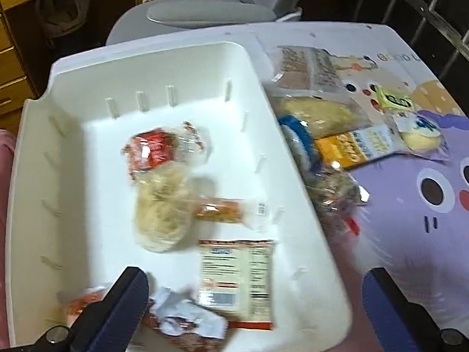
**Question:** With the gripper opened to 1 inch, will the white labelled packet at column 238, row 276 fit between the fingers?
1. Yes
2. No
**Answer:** 2

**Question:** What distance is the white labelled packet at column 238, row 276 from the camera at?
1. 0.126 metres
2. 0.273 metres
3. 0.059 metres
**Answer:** 2

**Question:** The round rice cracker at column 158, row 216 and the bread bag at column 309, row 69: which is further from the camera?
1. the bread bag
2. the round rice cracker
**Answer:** 1

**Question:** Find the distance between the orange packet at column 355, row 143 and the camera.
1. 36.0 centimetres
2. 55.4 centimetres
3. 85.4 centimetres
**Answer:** 1

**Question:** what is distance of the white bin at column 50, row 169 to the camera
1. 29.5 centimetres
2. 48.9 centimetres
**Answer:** 1

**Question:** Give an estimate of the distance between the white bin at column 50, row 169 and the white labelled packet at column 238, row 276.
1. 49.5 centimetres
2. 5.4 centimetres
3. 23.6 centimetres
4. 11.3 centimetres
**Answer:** 3

